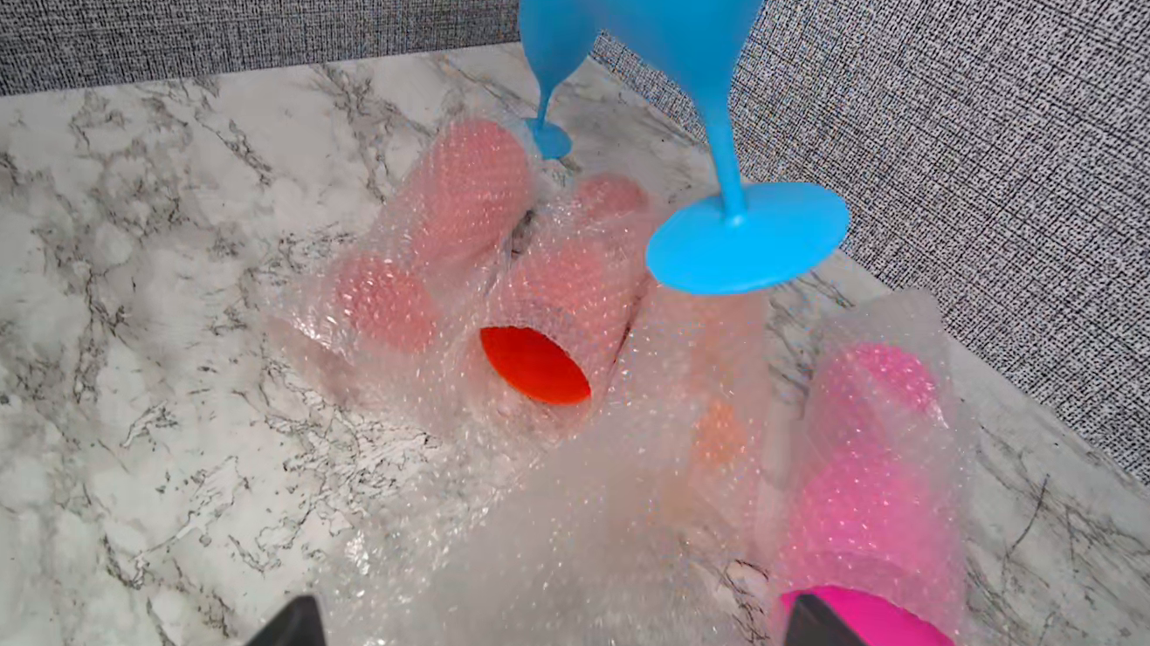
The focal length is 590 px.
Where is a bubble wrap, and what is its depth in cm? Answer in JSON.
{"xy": [873, 539], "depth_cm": 29.9}
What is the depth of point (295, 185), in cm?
51.8
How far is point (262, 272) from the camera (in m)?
0.438
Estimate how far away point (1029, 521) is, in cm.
43.2
